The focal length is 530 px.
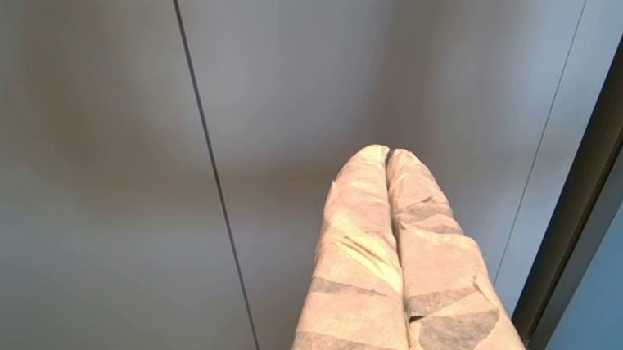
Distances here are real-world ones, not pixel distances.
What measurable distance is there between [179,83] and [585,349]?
98.6 centimetres

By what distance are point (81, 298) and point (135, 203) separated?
0.237m

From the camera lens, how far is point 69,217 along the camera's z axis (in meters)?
0.731

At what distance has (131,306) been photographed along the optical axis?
2.919 feet

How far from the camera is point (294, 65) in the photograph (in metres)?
0.619

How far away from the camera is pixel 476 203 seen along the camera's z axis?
837 mm

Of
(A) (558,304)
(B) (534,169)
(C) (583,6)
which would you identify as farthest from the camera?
(A) (558,304)

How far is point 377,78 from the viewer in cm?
64.8

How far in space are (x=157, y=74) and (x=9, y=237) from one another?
33.5 centimetres

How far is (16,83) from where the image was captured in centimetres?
58.4

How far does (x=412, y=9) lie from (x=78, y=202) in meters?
0.483

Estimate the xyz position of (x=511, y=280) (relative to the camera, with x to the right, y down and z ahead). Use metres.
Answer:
(0.383, 0.203, 1.013)

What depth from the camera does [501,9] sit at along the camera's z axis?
0.607 metres

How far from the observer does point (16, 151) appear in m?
0.644

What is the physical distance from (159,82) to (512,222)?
23.73 inches

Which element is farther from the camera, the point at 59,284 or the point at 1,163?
the point at 59,284

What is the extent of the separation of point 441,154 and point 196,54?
35.9 cm

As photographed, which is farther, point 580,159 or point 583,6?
point 580,159

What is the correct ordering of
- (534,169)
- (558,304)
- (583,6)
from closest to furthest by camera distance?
(583,6), (534,169), (558,304)

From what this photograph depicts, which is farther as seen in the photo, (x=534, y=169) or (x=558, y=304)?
(x=558, y=304)

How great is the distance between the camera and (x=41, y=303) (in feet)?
2.785

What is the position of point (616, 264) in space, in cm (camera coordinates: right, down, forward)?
(51.1, 15.0, 87.3)

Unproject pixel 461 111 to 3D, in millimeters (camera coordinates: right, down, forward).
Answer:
(196, -84, 702)
